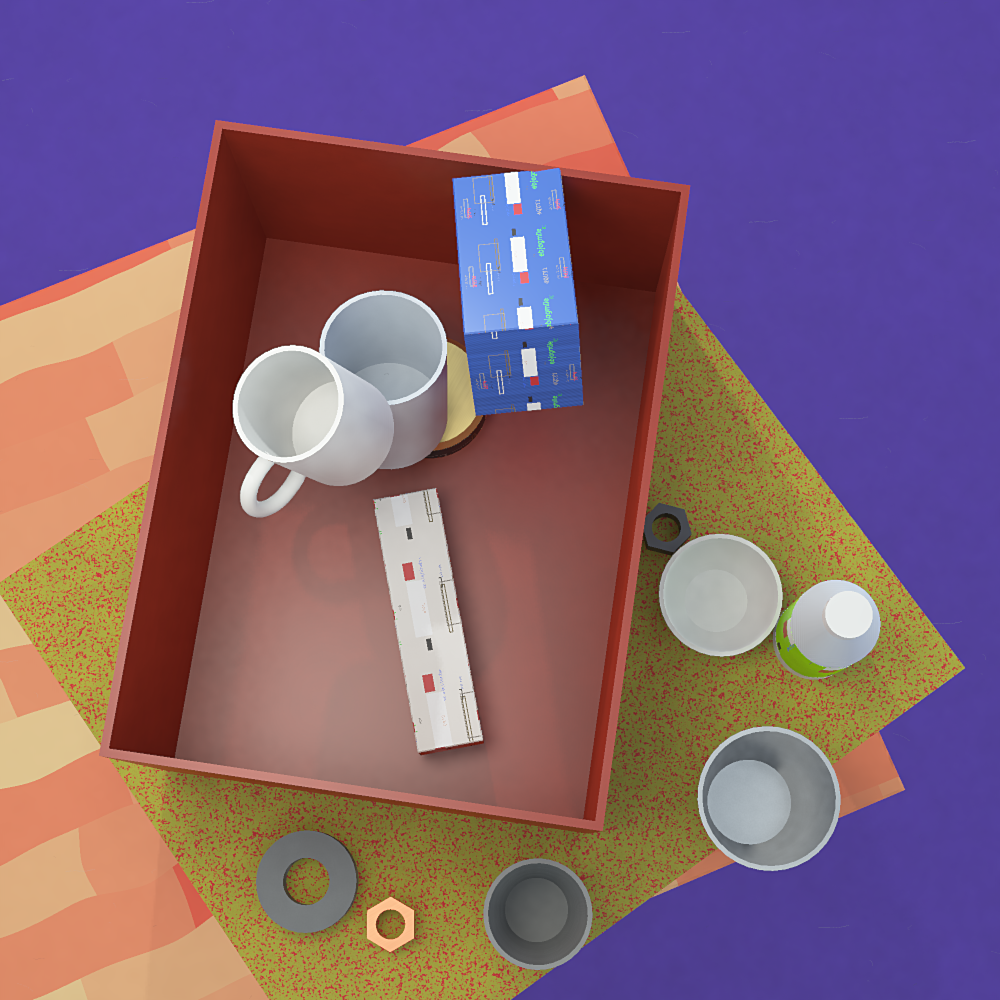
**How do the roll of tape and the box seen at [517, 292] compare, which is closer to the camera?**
box

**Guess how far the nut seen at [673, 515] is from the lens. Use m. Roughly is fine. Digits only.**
1.4

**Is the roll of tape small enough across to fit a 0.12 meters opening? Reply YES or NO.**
YES

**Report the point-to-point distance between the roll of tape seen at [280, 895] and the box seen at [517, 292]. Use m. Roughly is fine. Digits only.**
0.5

